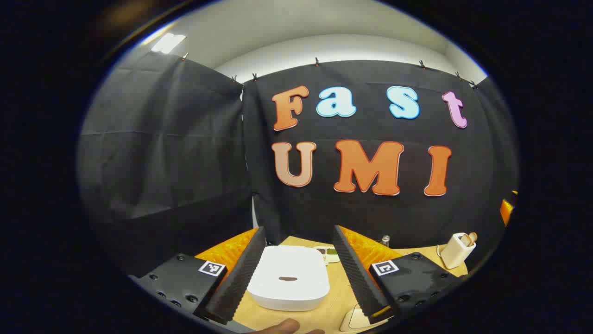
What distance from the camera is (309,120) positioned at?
906 mm

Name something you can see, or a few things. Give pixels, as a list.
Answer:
- white rice cooker (287, 277)
- chopstick holder (457, 250)
- table (333, 311)

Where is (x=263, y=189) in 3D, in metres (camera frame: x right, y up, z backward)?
(-0.248, -0.191, -1.114)

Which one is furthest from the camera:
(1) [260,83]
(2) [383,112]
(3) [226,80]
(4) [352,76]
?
(1) [260,83]

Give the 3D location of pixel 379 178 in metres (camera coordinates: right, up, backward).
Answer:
(0.443, -0.066, -0.689)

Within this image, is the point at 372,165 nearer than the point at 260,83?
Yes

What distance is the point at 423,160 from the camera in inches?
21.83

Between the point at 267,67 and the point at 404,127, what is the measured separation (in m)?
1.311

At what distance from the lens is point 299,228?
38.64 inches

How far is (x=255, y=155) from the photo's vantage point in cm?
110.3

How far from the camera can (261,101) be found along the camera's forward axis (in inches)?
44.27

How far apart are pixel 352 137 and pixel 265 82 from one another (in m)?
0.937

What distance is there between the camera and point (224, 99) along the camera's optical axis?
0.903 meters

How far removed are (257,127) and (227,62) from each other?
4.283 ft

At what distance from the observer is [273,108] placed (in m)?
1.066

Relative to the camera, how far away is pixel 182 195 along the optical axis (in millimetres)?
564

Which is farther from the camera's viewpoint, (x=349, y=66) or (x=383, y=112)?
(x=349, y=66)

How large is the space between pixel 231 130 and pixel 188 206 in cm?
64.4
